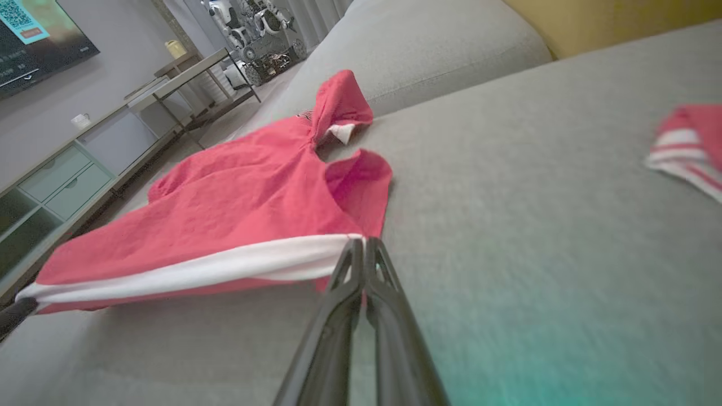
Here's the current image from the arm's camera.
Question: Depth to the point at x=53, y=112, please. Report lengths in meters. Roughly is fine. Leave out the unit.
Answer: 1.82

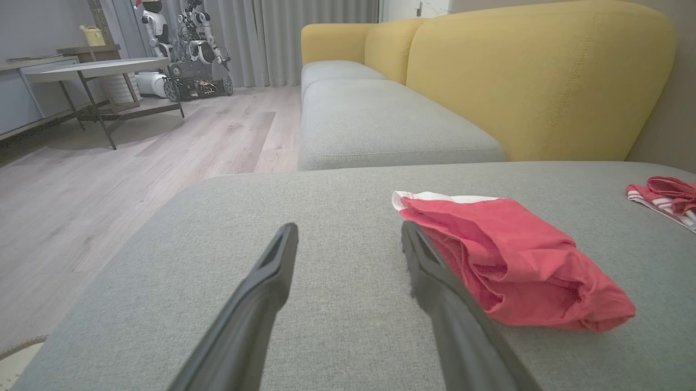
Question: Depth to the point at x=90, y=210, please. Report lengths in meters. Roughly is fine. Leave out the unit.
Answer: 1.04

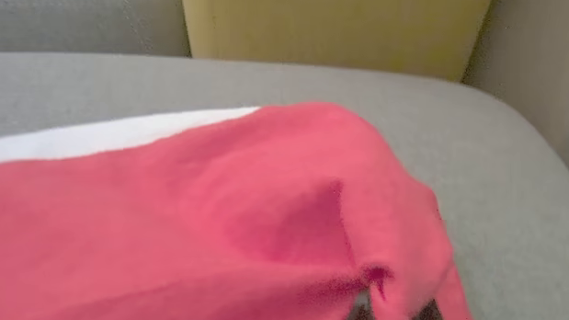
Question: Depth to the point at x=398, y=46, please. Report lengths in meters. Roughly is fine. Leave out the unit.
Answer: 0.49

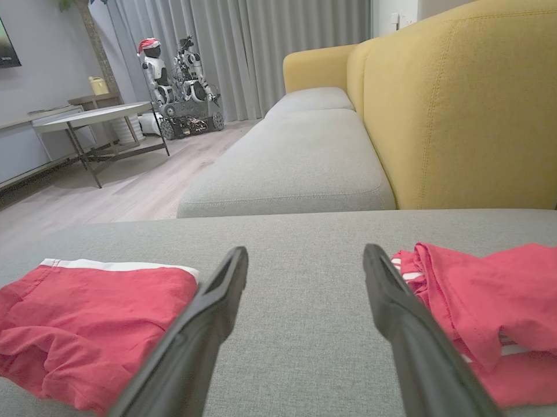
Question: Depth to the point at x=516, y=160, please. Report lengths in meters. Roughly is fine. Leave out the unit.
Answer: 0.50

